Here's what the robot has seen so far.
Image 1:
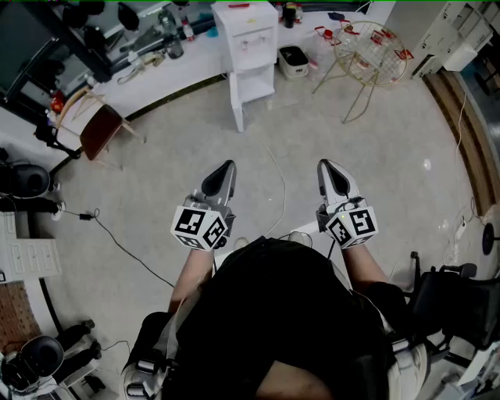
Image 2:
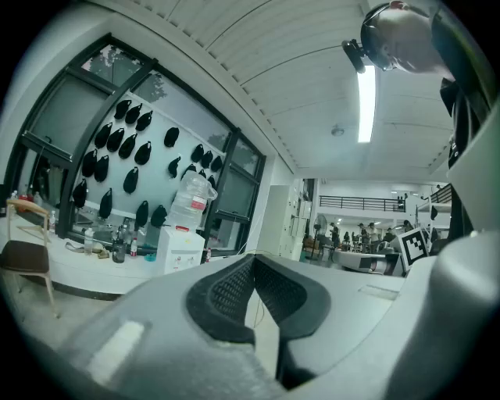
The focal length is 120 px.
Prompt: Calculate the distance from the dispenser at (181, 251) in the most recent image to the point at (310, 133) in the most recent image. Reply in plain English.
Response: roughly 8.8 ft

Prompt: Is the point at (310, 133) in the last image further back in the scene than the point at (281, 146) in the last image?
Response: No.

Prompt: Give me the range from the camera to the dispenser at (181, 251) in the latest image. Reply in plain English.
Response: Depth: 2.5 ft.

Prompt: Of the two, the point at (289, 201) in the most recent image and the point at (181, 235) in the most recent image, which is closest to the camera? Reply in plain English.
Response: I'd say the point at (181, 235) in the most recent image.

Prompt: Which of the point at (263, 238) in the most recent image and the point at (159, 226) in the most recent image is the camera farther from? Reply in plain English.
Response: The point at (263, 238) in the most recent image, it's more distant.

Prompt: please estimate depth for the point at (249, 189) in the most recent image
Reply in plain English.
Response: 7.7 ft or so.

